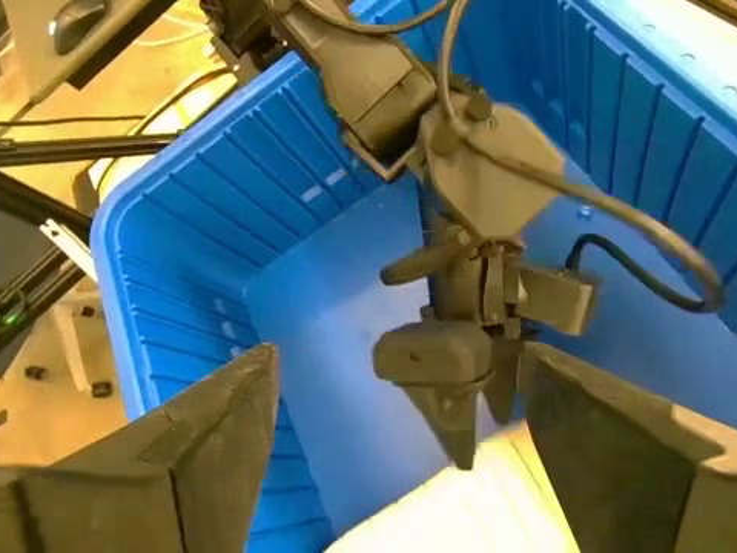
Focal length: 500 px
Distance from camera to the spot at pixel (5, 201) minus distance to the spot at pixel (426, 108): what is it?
Approximately 11.4 in.
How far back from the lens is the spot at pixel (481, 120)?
10.7 in.
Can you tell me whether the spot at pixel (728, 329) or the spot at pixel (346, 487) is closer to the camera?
The spot at pixel (728, 329) is in front.
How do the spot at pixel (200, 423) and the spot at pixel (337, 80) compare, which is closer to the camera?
The closer one is the spot at pixel (200, 423).
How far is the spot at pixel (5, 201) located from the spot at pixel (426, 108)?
My estimate is 21.9 in.
